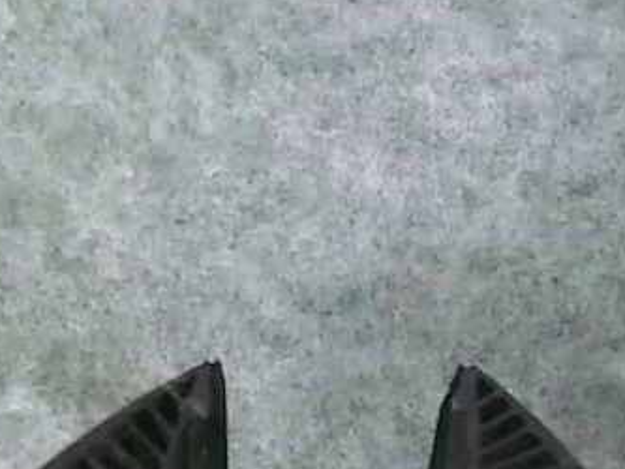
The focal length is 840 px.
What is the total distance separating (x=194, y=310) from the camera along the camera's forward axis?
17.0 centimetres

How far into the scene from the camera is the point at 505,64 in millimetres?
175

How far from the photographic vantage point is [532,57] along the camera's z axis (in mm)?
174

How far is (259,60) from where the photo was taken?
17.9cm

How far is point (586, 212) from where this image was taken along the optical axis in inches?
6.63

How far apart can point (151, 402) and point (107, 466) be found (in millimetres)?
14

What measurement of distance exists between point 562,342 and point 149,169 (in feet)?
0.295

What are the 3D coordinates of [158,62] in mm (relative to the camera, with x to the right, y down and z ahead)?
(-33, -36, 180)

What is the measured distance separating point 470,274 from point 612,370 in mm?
32

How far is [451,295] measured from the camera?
6.60 inches

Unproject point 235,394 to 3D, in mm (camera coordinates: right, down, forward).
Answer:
(-15, 32, 167)

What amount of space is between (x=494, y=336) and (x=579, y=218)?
2.9 cm

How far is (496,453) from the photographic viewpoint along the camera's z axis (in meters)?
0.111

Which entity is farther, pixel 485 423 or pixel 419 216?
pixel 419 216

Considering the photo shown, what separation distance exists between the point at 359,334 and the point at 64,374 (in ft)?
0.197

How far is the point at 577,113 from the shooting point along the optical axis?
0.564ft

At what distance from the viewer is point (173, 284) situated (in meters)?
0.172

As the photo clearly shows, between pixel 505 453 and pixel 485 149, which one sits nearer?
pixel 505 453

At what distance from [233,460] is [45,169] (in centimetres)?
7.2

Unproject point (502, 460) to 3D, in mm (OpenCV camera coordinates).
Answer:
(25, 30, 110)

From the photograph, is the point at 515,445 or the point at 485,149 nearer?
the point at 515,445
